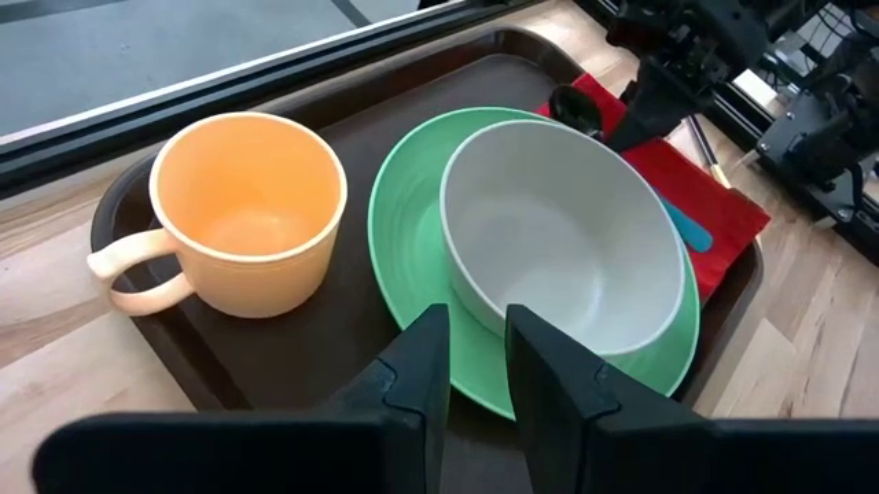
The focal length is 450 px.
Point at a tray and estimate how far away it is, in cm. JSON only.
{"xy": [245, 364], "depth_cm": 25.9}
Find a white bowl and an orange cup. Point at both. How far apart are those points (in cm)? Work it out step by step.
White bowl: pixel (563, 244), depth ≈ 35.4 cm
Orange cup: pixel (249, 187), depth ≈ 26.7 cm
Offset across the image ≈ 21.6 cm
Depth offset = 35.4 - 26.7 = 8.7 cm
Total distance = √(offset across the image² + depth offset²) = √(21.6² + 8.7²) = 23.3 cm
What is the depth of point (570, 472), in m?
0.069
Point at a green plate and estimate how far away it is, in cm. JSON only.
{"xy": [407, 249], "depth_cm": 31.5}
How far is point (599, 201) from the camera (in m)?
0.346
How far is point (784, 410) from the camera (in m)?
0.363
